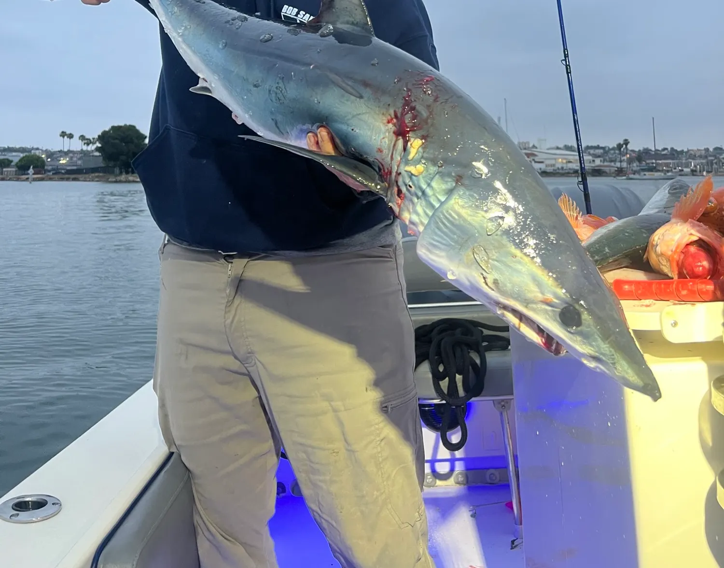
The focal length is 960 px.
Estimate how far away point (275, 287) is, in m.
1.431
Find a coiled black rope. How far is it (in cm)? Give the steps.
Position in the image: (457, 363)
Edges: (451, 450), (460, 319)
Size in pixels = √((460 - 451)² + (450 - 319)²) = 131 px
Physical size ≈ 29.0 cm
Distance from the camera = focal length × physical size / size in pixels = 960 × 29.0 / 131 = 212.5 cm
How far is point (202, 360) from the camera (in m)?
1.463
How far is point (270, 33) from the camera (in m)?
1.254
